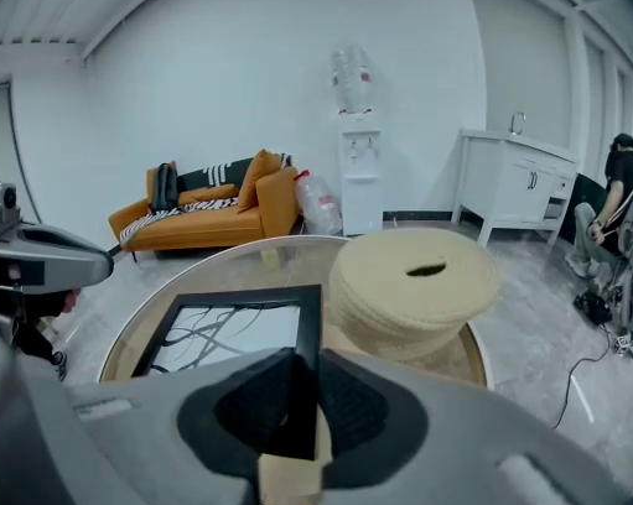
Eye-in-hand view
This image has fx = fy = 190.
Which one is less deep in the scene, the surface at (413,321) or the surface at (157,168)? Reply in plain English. The surface at (413,321) is closest.
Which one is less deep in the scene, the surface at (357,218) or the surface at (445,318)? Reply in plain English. The surface at (445,318) is closest.
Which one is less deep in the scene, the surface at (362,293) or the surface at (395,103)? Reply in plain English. The surface at (362,293) is closest.
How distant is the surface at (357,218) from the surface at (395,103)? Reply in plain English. Somewhere around 37 inches.
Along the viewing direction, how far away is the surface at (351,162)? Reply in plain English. It's about 47 inches away.
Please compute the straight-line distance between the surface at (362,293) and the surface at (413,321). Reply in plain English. 2 inches or so.
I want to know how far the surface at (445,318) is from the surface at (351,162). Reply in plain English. My estimate is 49 inches.
